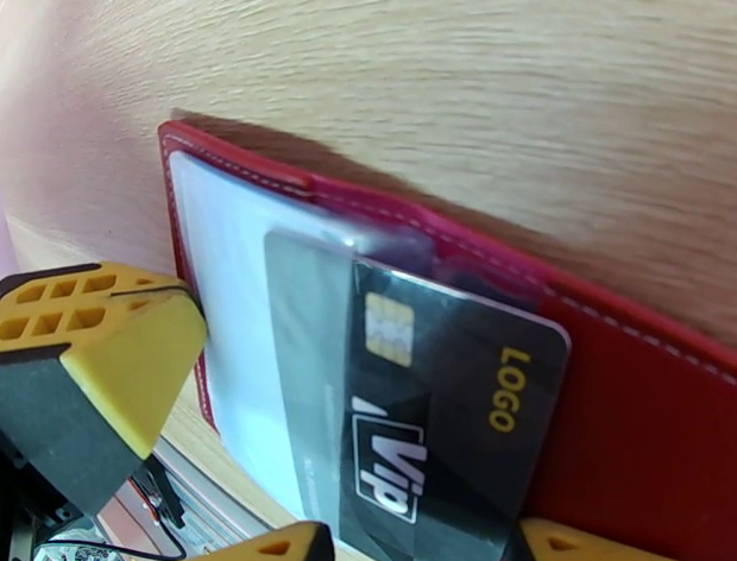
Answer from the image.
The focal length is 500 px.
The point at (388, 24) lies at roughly 7 cm from the camera.
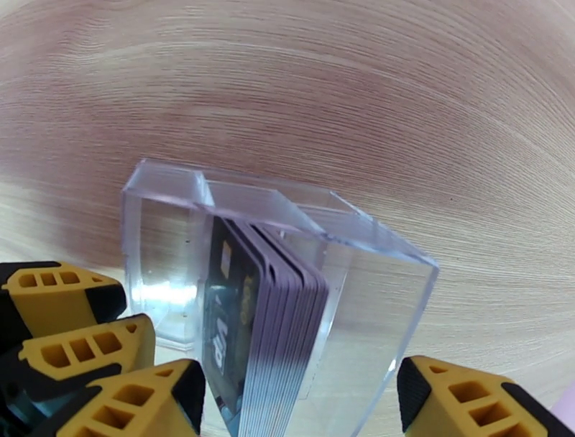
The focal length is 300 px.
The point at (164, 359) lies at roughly 16 cm from the camera.
